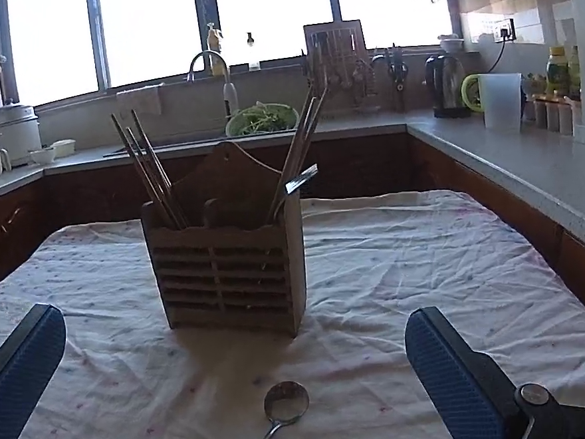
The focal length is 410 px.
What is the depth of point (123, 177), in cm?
152.3
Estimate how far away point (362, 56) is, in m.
1.622
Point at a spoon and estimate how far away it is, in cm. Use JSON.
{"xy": [288, 400], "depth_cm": 27.3}
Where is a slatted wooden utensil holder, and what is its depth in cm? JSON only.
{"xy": [218, 277], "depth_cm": 38.8}
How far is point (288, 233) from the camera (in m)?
0.361
